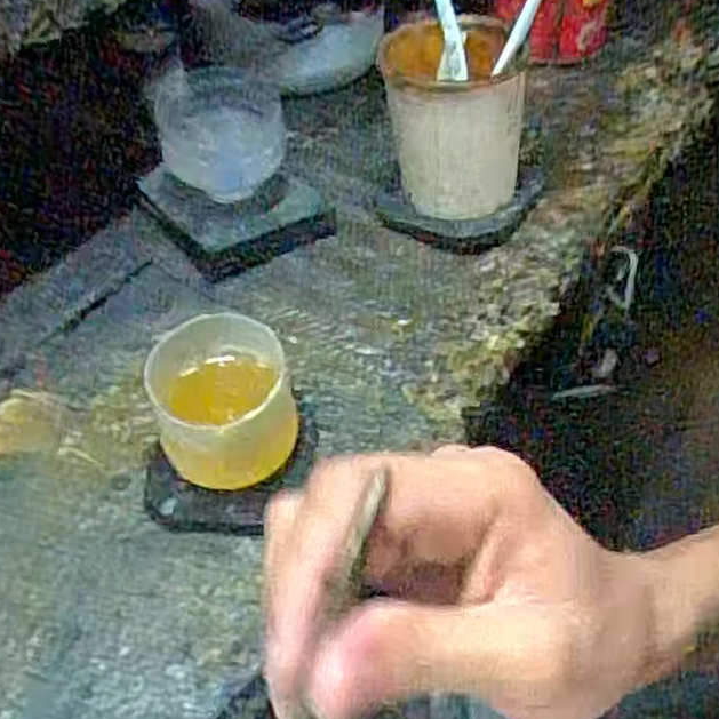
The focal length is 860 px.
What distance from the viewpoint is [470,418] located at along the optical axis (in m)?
0.48

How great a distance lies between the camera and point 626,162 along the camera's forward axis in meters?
0.62

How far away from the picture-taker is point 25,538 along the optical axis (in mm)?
440

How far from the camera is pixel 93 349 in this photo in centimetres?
51.8

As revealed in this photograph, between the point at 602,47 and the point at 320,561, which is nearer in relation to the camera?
the point at 320,561

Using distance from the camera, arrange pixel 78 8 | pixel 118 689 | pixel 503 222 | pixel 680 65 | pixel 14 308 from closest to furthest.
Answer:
pixel 118 689, pixel 78 8, pixel 14 308, pixel 503 222, pixel 680 65

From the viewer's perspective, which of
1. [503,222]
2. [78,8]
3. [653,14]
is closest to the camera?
[78,8]

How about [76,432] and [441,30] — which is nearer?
[76,432]

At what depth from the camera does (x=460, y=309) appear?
527 millimetres

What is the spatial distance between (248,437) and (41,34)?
223mm

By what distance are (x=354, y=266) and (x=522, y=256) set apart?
10.9 centimetres

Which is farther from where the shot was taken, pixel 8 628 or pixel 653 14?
pixel 653 14

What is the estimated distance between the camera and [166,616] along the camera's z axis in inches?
15.99

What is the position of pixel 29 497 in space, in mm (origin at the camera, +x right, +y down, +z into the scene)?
(-168, 71, 458)

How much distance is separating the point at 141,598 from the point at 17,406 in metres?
0.14

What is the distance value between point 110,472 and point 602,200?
37.4 cm

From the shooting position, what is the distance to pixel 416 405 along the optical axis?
0.48 meters

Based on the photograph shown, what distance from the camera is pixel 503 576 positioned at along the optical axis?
23.8 cm

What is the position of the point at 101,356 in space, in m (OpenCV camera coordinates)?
(-0.149, -0.002, 0.514)

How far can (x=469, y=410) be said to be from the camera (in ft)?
1.58

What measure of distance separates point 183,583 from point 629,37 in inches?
24.19

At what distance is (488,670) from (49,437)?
1.088 ft

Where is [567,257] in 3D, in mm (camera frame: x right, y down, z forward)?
(139, -68, 561)
